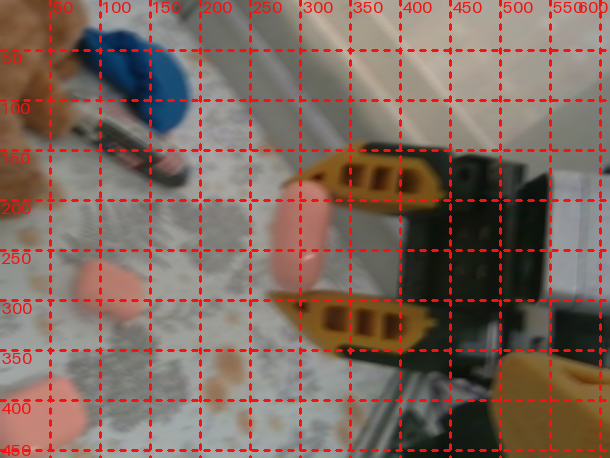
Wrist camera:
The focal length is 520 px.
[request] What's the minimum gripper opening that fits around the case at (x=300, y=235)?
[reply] 0.9 in
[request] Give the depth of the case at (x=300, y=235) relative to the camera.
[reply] 7.6 in
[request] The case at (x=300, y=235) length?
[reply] 1.7 in
